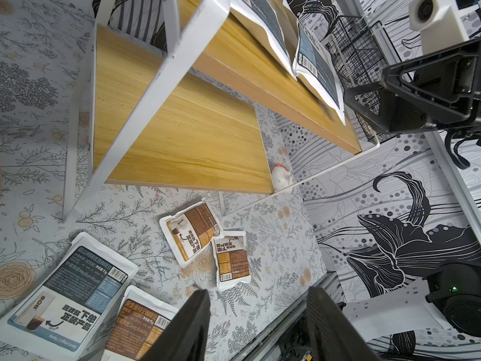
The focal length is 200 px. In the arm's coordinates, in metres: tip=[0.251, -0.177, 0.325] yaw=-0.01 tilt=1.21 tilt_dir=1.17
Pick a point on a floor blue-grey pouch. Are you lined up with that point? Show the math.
Floor blue-grey pouch: pixel (66, 290)
Spot straight below the gripper: (94, 314)
Error right in the image ≈ -0.041 m
Error up in the image ≈ 0.025 m
Image right, in the arm's axes = (cos(yaw), sin(yaw)) = (cos(-0.01), sin(-0.01)) = (1.000, -0.010)
Image up, in the arm's axes = (-sin(yaw), cos(yaw)) = (0.010, 1.000)
Move = error right * image right + error up * image up = -0.041 * (1.000, -0.010) + 0.025 * (0.010, 1.000) = (-0.041, 0.025) m
New position = tip + move = (0.251, -0.177) + (-0.041, 0.025) = (0.210, -0.152) m
Distance to move = sqrt((-0.041)^2 + 0.025^2) = 0.048 m
Lined up (within 0.02 m)? 0.048 >= 0.02, so no
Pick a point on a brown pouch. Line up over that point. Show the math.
Brown pouch: pixel (141, 328)
Spot straight below the gripper: (94, 314)
Error right in the image ≈ 0.057 m
Error up in the image ≈ -0.016 m
Image right, in the arm's axes = (cos(yaw), sin(yaw)) = (cos(-0.01), sin(-0.01)) = (1.000, -0.010)
Image up, in the arm's axes = (-sin(yaw), cos(yaw)) = (0.010, 1.000)
Move = error right * image right + error up * image up = 0.057 * (1.000, -0.010) + (-0.016) * (0.010, 1.000) = (0.057, -0.017) m
New position = tip + move = (0.251, -0.177) + (0.057, -0.017) = (0.308, -0.194) m
Distance to move = sqrt(0.057^2 + (-0.017)^2) = 0.059 m
Lined up before moving (within 0.02 m)? 0.059 >= 0.02, so no
